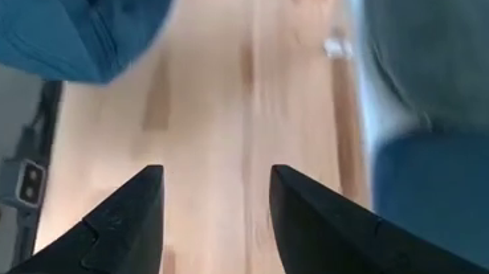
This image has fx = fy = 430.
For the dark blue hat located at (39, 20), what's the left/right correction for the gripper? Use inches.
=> Best guess: 5 in to the left.
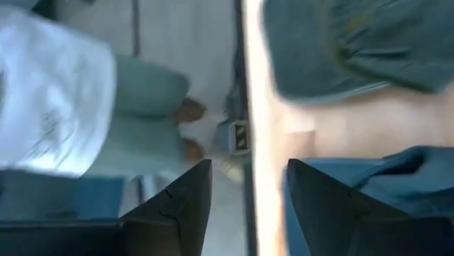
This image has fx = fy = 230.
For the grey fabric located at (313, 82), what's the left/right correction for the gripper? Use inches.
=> Best guess: 3 in to the right.
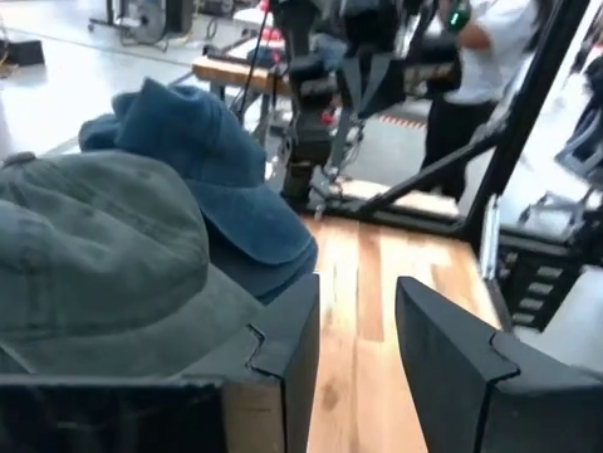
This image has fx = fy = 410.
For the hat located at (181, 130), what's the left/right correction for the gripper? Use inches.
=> Best guess: 4 in to the left.
